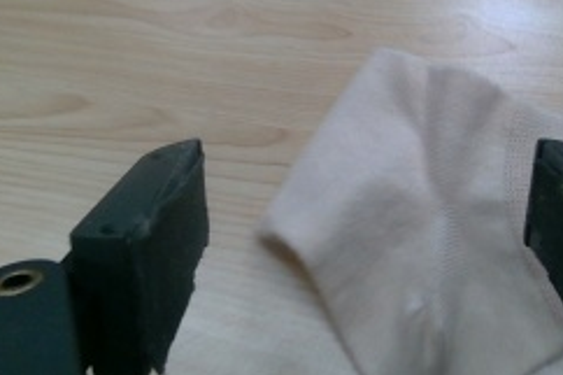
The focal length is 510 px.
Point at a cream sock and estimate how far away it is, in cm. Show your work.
Position in the image: (398, 208)
Edges: (349, 87), (545, 361)
Size in the image = sqrt((545 - 349)^2 + (361 - 87)^2) = 337 px
True size: about 11.4 cm
Distance from the camera = focal length * true size / size in the image = 510 * 11.4 / 337 = 17.3 cm
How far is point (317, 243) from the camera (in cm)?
16.1
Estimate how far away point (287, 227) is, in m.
0.165
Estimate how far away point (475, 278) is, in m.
0.151
